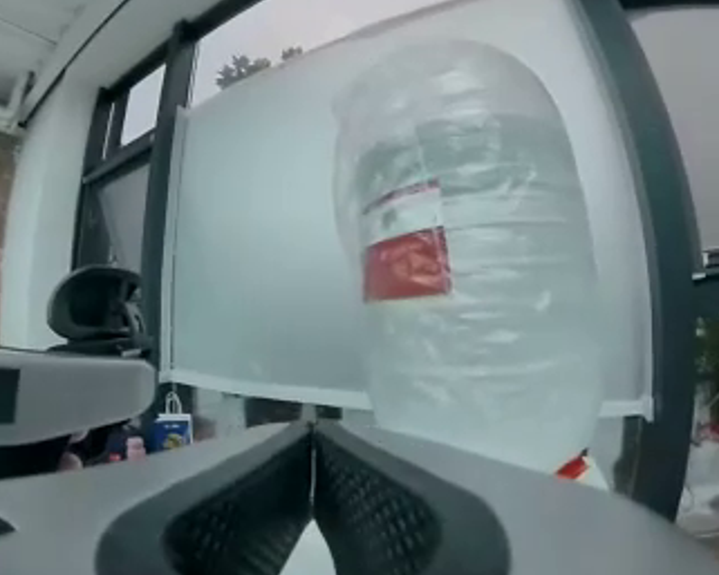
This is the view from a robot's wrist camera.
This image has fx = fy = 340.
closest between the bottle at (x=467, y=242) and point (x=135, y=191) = the bottle at (x=467, y=242)
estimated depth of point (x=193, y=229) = 48.6 inches
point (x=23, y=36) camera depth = 47.3 inches
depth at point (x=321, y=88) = 38.6 inches
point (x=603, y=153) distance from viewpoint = 26.0 inches
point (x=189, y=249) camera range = 49.0 inches
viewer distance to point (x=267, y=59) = 43.5 inches
